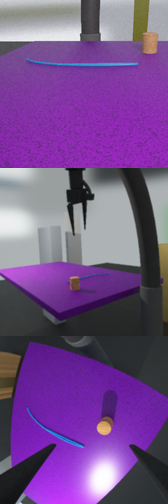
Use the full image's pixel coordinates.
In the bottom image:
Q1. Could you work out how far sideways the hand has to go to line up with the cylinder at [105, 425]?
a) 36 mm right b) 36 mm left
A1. a

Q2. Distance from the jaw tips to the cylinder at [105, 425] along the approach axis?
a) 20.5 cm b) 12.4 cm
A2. a

